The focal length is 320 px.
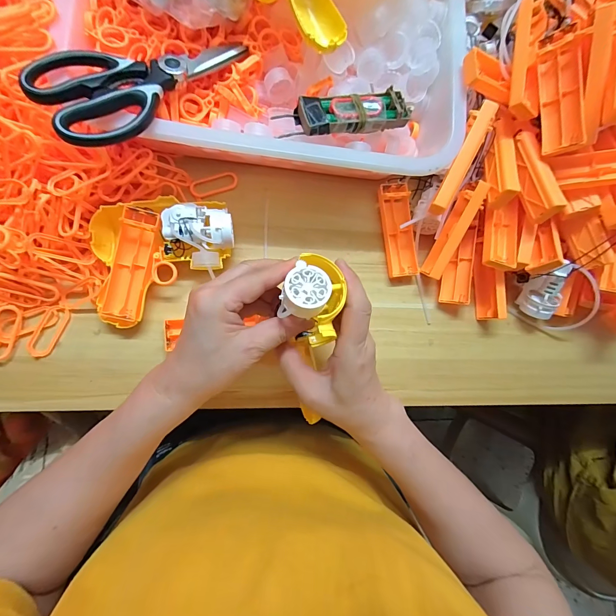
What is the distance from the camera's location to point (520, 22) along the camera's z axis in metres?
0.31

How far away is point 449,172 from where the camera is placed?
0.32 m

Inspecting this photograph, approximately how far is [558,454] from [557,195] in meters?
0.54

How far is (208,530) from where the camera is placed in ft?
0.74

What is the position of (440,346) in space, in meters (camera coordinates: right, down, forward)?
(0.157, 0.045, 0.379)

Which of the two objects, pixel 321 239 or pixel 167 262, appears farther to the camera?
pixel 321 239

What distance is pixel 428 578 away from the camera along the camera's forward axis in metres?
0.22

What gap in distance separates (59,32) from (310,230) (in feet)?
0.90

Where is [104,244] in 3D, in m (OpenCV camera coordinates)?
(-0.210, -0.065, 0.329)

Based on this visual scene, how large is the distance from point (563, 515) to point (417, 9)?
2.648 ft

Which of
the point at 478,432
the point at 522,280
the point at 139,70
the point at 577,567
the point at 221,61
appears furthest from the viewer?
the point at 478,432

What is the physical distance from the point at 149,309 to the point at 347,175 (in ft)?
0.89

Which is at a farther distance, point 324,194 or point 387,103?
point 324,194

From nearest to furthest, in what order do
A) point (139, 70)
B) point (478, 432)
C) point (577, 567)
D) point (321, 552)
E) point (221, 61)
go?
point (321, 552) → point (139, 70) → point (221, 61) → point (577, 567) → point (478, 432)

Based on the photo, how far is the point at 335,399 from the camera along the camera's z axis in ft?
0.85

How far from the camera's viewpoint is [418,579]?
0.696 feet

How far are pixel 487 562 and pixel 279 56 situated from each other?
0.51 meters

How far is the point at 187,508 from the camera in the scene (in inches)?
9.65

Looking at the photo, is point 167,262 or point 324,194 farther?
point 324,194

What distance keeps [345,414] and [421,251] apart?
0.739 feet

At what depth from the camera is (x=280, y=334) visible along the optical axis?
0.25 metres

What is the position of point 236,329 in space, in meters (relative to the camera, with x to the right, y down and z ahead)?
(-0.053, 0.016, 0.236)

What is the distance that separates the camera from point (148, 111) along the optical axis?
261 mm
